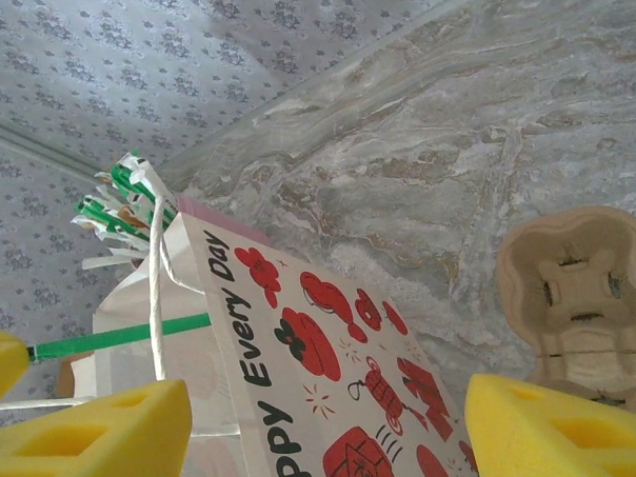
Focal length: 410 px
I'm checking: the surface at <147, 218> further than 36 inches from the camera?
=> Nope.
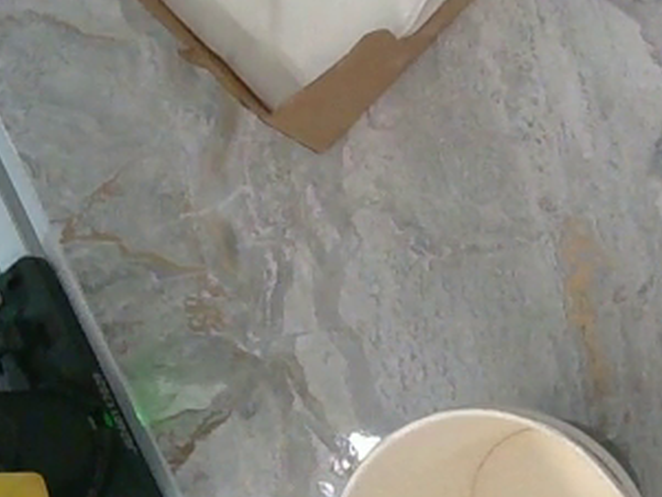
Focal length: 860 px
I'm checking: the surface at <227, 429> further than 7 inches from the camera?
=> Yep.
